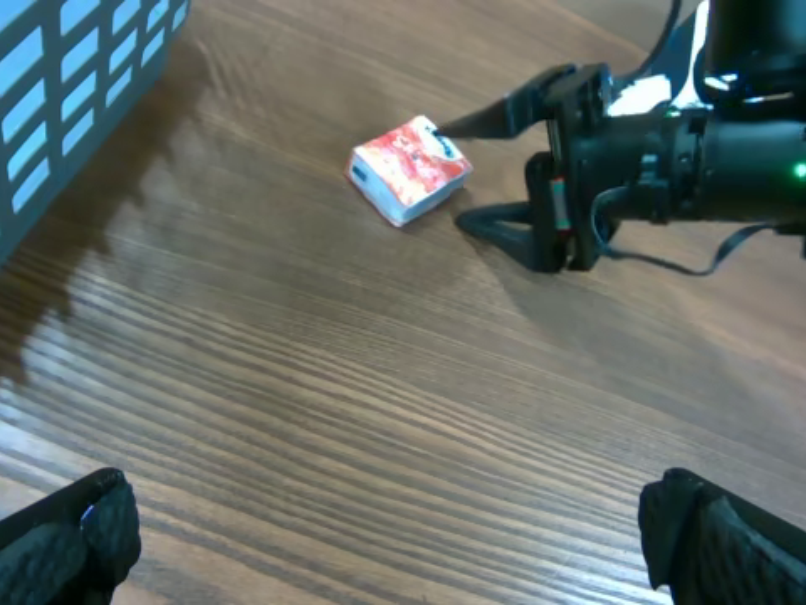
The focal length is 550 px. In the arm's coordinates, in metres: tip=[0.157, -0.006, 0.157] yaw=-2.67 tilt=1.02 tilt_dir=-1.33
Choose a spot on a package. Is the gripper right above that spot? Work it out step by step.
Package: pixel (408, 167)
Where the gripper would land: (249, 567)
Offset right in the picture ≈ 0.063 m
Offset up in the picture ≈ 0.234 m
Picture right, in the arm's axes = (cos(yaw), sin(yaw)) = (cos(-2.67), sin(-2.67)) = (-0.891, -0.454)
Picture up, in the arm's axes = (-sin(yaw), cos(yaw)) = (0.454, -0.891)
Move = offset right × picture right + offset up × picture up = 0.063 × (-0.891, -0.454) + 0.234 × (0.454, -0.891) = (0.050, -0.237) m
Target = tip + move = (0.157, -0.006) + (0.050, -0.237) = (0.207, -0.243) m
Distance to move = √(0.050² + (-0.237)²) = 0.242 m
Lined up (within 0.02 m)? 0.242 ≥ 0.02, so no
